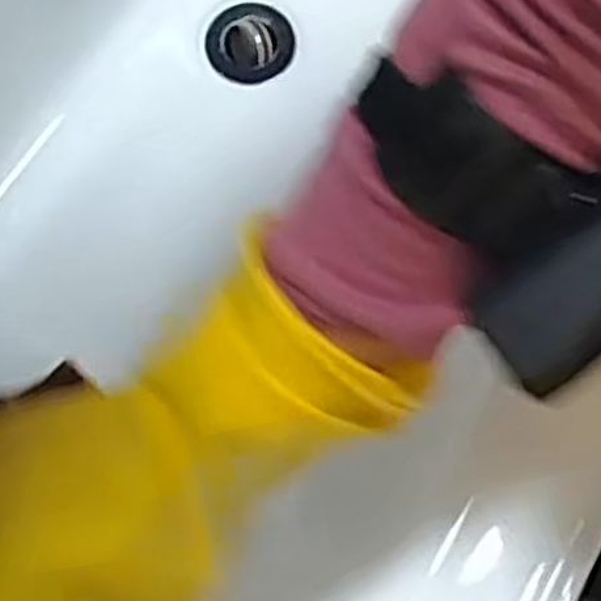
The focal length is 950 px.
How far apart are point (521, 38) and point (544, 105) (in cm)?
1.9

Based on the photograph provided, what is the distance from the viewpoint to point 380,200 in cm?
28.5

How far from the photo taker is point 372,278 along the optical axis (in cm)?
29.4

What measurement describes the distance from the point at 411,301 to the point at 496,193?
0.045m

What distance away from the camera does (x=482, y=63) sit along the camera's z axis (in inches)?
10.13

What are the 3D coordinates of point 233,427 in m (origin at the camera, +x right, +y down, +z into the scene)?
(-0.023, 0.041, 0.323)

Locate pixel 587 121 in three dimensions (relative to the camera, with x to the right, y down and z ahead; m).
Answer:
(0.076, -0.048, 0.258)

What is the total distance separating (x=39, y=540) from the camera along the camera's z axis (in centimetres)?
32.7

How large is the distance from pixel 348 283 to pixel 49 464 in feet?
0.437

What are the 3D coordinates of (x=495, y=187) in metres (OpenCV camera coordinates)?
(0.054, -0.032, 0.269)

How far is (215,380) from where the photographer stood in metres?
0.323

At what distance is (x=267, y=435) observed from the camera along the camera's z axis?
322mm

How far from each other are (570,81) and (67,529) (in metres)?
0.214

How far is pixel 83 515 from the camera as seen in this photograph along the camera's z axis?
1.076 feet

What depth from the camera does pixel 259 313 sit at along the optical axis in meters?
0.314

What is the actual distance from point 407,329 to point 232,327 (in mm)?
58

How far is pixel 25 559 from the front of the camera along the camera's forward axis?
0.325 m
